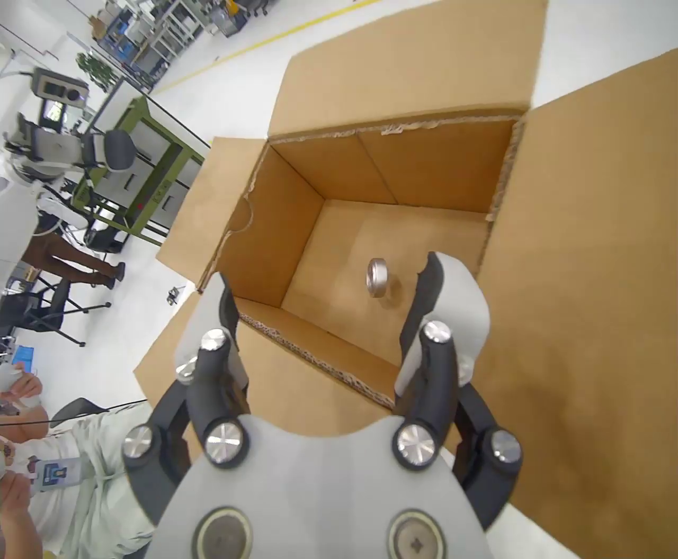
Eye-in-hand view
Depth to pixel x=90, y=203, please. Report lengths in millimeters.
Pixel x=90, y=203 sits about 1289 millimeters away.
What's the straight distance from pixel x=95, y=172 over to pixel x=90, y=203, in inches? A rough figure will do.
Close to 6 inches.
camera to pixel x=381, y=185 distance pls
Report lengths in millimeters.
347 millimeters.
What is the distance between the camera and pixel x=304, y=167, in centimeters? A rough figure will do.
It's about 38 centimeters away.
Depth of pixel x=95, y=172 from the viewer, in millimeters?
1263 millimeters or so.
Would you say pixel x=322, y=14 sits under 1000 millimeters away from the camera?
no
